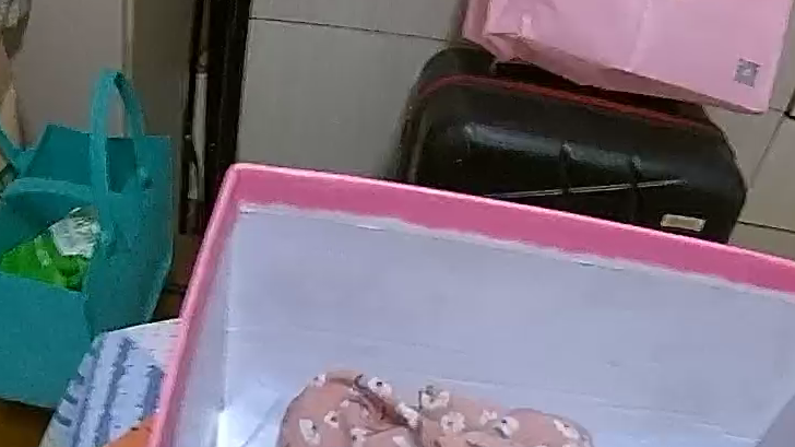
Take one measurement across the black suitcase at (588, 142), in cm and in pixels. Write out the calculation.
True size ≈ 35.9 cm
Endpoints: (406, 108), (740, 172)
Apparent size = √((740 − 406)² + (172 − 108)²) = 340 px
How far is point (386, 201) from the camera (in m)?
0.22
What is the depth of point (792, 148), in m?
1.06
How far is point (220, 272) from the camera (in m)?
0.20
